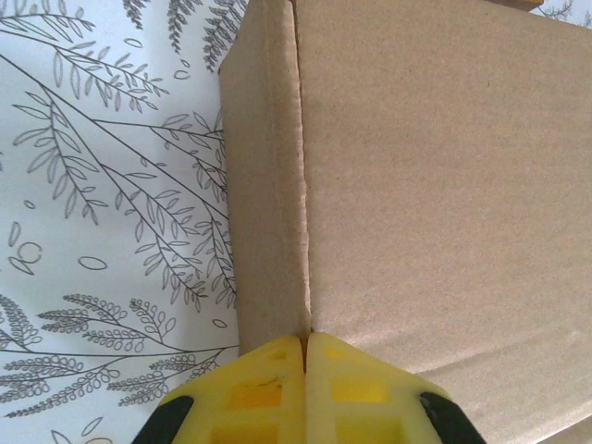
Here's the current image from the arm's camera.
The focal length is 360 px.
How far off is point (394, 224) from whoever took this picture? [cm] 10.1 cm
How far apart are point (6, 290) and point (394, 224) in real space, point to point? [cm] 11.3 cm
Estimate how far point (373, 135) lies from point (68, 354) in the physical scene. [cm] 11.2 cm
